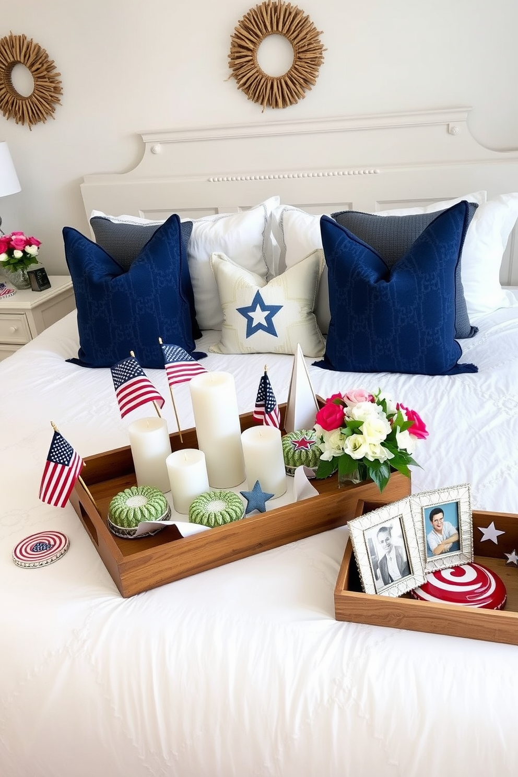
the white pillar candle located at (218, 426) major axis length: 0.24 m
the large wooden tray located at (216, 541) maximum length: 0.63 m
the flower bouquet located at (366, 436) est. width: 0.21 m
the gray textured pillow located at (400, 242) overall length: 0.49 m
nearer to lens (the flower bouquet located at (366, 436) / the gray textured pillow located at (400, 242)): the flower bouquet
